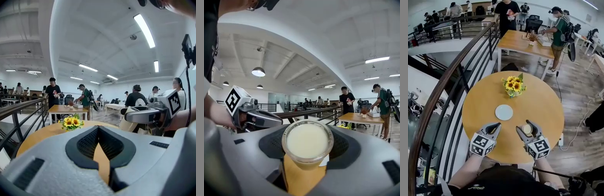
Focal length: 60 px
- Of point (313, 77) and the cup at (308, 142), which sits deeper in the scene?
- The farther one is point (313, 77).
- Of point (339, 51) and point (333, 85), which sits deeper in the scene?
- The farther one is point (333, 85).
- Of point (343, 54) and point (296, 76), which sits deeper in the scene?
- The farther one is point (296, 76).
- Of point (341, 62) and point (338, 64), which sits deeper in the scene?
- The farther one is point (341, 62).
